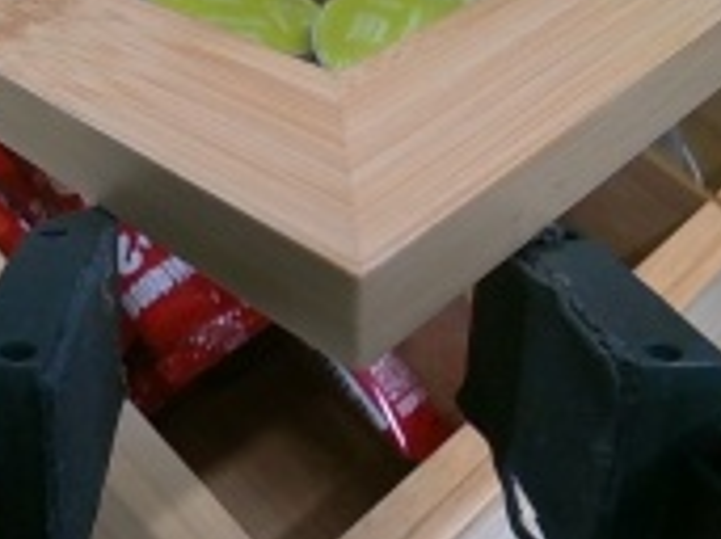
distance camera the spot at column 318, row 170
Approximately 87 millimeters.
distance camera the spot at column 592, row 536
Approximately 81 millimeters.
Depth reading at the spot at column 314, row 94?
Approximately 96 millimeters.
Find out if the spot at column 111, row 520 is farther than 200 millimeters from the camera
No.
Would you say the spot at column 659, row 427 lies more than 60 millimeters from where the camera is?
Yes.
how far away is the spot at column 280, row 98 from the camera in this shot
Approximately 95 millimeters.
From the camera, how far is the spot at column 360, row 221?
Approximately 81 millimeters.
